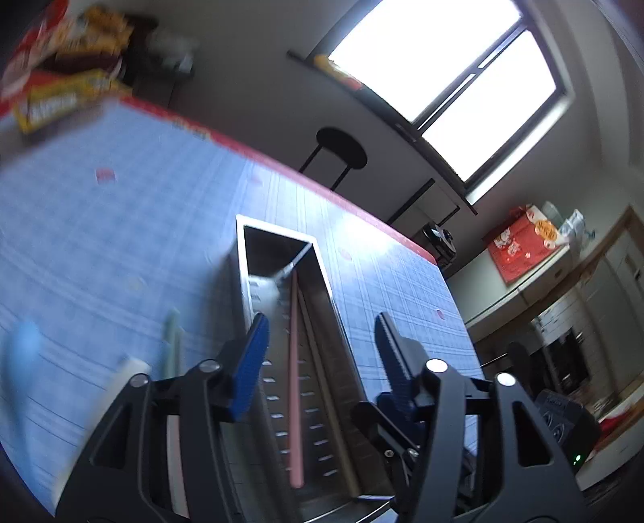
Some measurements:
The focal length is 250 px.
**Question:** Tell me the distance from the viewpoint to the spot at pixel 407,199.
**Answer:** 142.0 centimetres

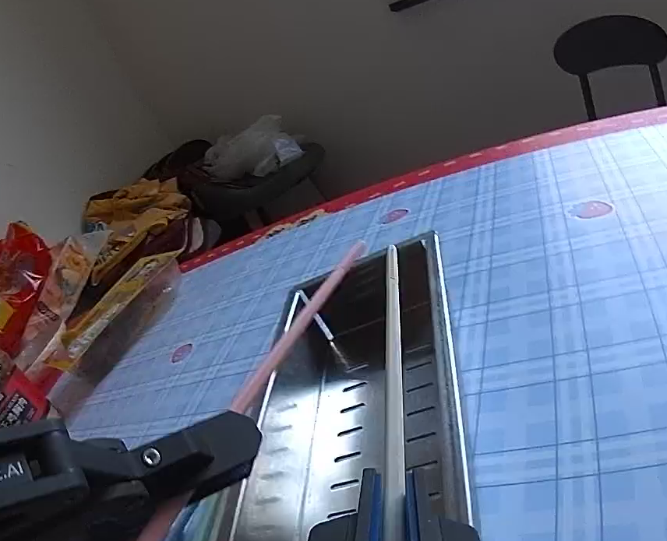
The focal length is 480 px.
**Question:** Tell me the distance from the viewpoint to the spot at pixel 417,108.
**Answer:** 113.6 centimetres

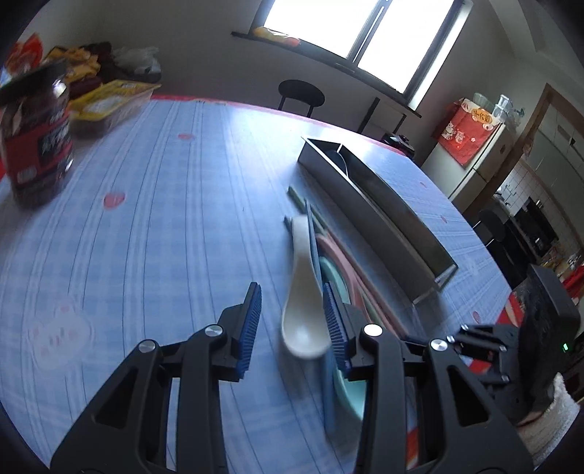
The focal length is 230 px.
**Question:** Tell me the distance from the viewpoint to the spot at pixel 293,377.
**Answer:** 13.3 centimetres

